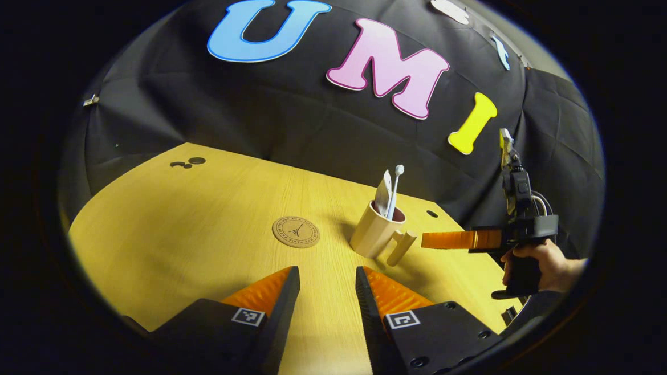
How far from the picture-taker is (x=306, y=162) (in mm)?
611

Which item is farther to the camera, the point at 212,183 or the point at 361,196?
the point at 361,196

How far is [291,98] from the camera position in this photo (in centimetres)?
45.3

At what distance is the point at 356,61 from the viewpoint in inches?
15.48

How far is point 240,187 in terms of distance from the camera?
0.394m

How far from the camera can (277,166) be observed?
580mm

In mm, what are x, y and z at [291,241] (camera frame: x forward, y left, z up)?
(296, 72, -105)

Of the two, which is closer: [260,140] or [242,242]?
[242,242]

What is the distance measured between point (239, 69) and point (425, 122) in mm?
617

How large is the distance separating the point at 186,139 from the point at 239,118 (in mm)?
238

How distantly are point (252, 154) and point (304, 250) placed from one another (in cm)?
43.9

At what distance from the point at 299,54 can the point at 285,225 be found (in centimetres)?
49.5

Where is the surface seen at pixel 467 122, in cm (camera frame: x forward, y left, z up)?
(53.1, -52.4, 28.9)

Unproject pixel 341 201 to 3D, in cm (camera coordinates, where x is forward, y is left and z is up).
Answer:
(50.4, -2.3, -4.4)

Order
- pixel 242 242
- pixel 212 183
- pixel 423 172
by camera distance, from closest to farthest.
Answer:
pixel 242 242 < pixel 212 183 < pixel 423 172

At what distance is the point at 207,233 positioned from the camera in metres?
0.234

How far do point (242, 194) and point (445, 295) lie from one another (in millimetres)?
497

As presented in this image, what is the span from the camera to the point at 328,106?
48.3 cm

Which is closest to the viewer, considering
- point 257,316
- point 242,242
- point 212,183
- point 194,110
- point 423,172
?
point 257,316

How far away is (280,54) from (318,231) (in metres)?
0.520

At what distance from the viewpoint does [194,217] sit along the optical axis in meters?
0.249

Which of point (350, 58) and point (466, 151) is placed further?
point (466, 151)

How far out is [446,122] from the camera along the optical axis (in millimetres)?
534
